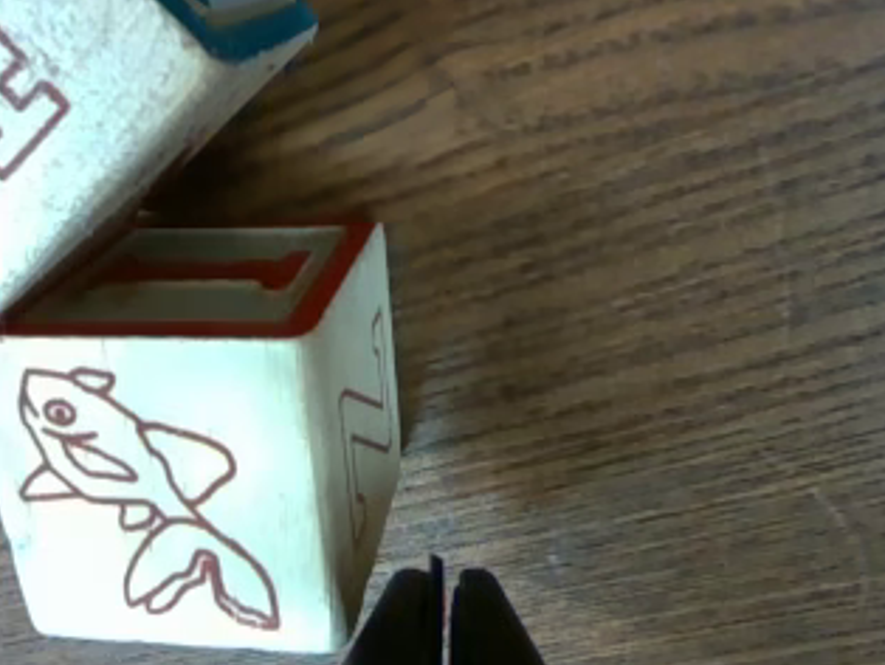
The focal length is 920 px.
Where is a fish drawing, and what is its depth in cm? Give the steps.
Pixel: (131, 463)
Endpoints: (27, 372), (275, 627)
Apparent span = √((275 - 27)² + (627 - 372)²) = 356 px
Actual span ≈ 2.9 cm
Depth = focal length · actual span / apparent span = 920 · 2.9 / 356 = 7.5 cm
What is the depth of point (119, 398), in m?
0.07
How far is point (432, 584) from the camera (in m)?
0.09
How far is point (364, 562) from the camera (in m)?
0.08
